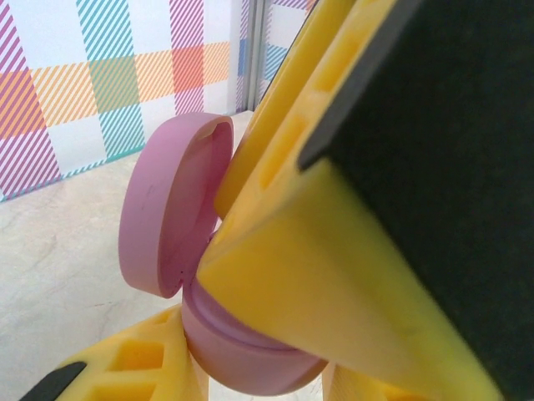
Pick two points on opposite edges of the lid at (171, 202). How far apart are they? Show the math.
True size ≈ 3.8 cm
Endpoints: (152, 293), (191, 114)
Size in the image = √((191 − 152)² + (293 − 114)²) = 183 px
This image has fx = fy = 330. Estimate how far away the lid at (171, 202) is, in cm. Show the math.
Depth = focal length × true size ÷ size in the image = 330 × 3.8 ÷ 183 = 6.9 cm
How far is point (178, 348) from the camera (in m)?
0.06
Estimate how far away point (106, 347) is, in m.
0.06
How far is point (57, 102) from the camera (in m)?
0.51
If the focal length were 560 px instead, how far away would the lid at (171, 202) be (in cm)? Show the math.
Depth = focal length × true size ÷ size in the image = 560 × 3.8 ÷ 183 = 11.6 cm
